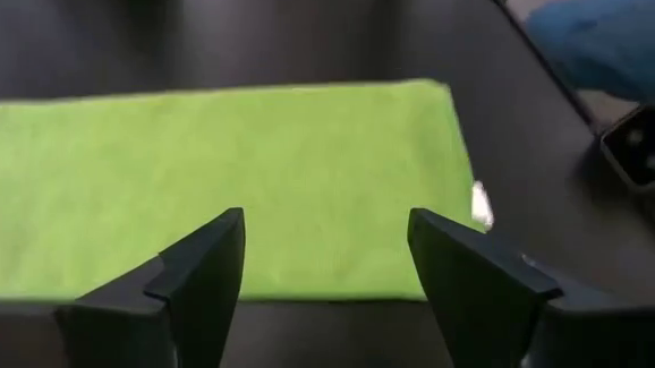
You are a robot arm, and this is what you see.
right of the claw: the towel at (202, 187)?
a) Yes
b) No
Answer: b
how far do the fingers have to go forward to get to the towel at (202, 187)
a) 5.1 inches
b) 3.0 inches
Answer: a
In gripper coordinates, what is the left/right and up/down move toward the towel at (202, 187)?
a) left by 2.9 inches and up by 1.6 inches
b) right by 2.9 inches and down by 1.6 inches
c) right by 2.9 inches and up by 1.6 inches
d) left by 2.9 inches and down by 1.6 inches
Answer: d
